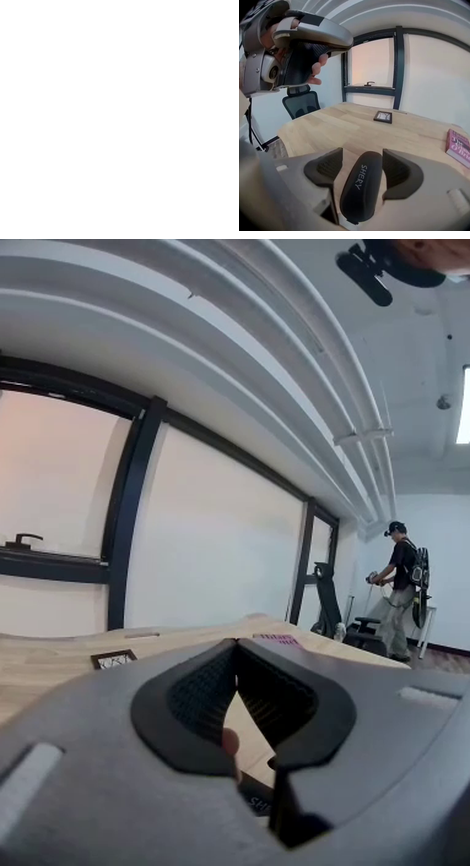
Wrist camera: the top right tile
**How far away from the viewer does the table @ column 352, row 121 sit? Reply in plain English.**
Maybe 41.9 cm.

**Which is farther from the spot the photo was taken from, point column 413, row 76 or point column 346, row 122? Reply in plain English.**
Point column 413, row 76 is the more distant one.

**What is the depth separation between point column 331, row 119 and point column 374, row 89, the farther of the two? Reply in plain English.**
Something like 45.4 cm.

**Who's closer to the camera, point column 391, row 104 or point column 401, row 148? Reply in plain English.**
Point column 401, row 148, it seems.

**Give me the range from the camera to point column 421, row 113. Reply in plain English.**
66.3 cm from the camera.

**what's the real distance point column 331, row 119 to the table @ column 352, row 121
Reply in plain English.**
That's roughly 15.2 cm.

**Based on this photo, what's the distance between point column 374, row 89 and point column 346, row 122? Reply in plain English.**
roughly 73.3 cm

